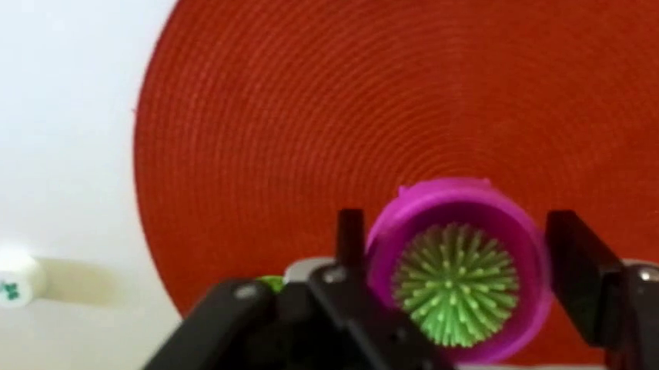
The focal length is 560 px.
Are the camera and the white table at x=15, y=93 separated by more than 470 mm? Return a boolean. false
Are the camera and the white cap at x=14, y=278 separated by more than 190 mm? Return a boolean. true
Are the camera and the dark-red mat at x=476, y=55 separated by more than 200 mm? Return a boolean. true
Are the camera and the purple cup at x=458, y=188 separated by more than 300 mm? Return a boolean. false
